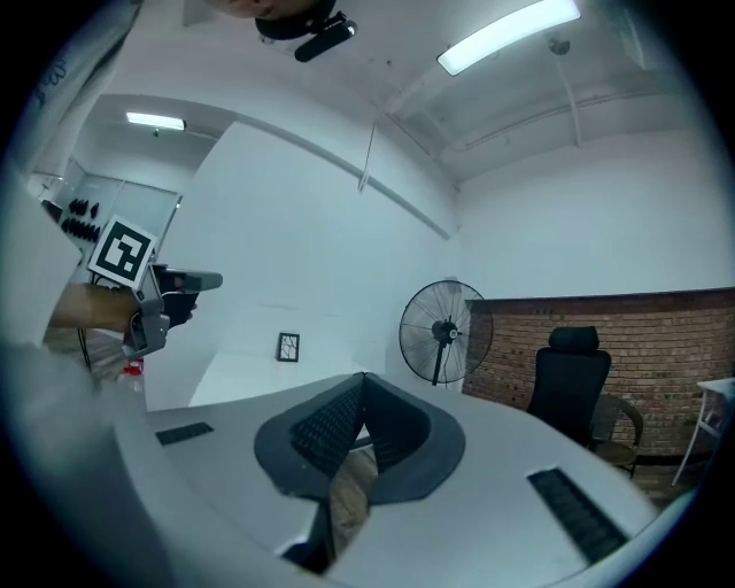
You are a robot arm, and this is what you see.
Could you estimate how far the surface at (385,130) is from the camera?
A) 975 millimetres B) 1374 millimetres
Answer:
B) 1374 millimetres
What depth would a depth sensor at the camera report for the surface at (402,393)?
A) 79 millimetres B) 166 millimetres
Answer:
A) 79 millimetres
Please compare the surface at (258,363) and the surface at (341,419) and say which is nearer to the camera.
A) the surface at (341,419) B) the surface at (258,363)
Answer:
A) the surface at (341,419)
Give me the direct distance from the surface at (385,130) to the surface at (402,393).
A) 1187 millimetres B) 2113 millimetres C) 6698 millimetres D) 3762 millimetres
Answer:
B) 2113 millimetres
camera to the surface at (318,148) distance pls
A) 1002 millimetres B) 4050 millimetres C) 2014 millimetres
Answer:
A) 1002 millimetres
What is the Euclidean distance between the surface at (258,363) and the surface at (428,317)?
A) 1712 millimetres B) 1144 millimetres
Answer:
B) 1144 millimetres
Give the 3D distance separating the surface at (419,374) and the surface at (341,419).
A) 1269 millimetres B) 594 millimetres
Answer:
A) 1269 millimetres
